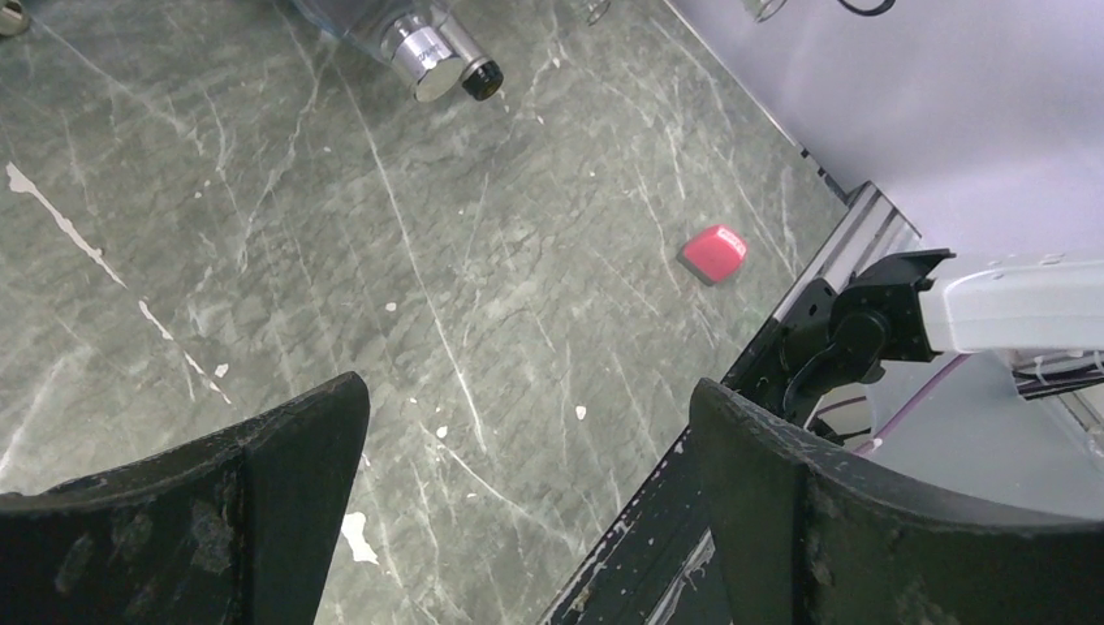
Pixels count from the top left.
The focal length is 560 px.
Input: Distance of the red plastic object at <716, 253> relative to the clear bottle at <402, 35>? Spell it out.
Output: thirty-one centimetres
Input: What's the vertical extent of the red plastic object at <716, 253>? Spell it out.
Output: five centimetres
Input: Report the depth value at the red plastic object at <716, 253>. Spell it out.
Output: forty-eight centimetres
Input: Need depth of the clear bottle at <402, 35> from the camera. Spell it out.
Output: twenty-nine centimetres
